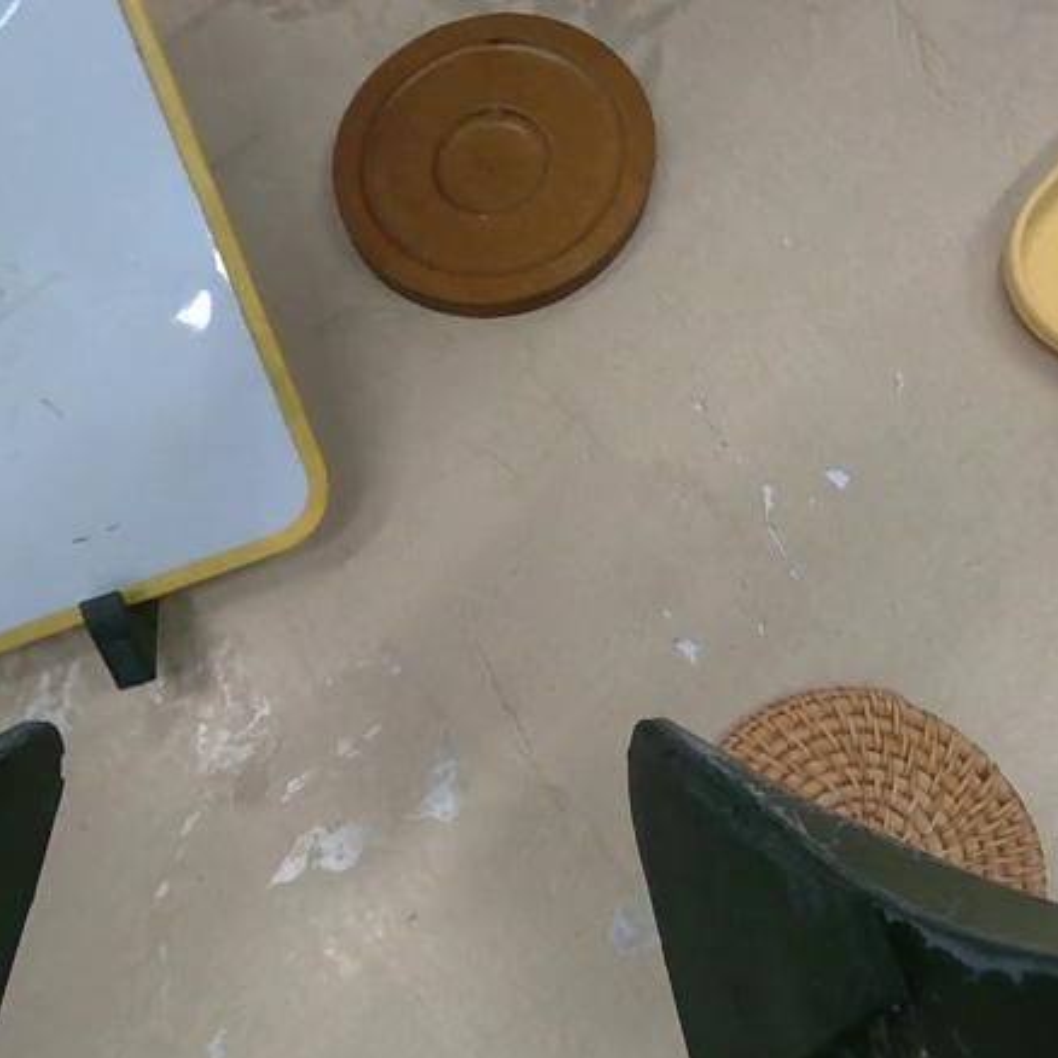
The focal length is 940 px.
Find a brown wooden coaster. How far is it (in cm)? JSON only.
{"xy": [496, 143], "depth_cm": 32.2}
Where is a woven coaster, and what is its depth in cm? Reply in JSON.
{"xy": [873, 759], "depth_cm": 27.4}
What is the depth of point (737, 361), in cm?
30.3
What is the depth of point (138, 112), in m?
0.246
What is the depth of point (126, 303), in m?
0.263
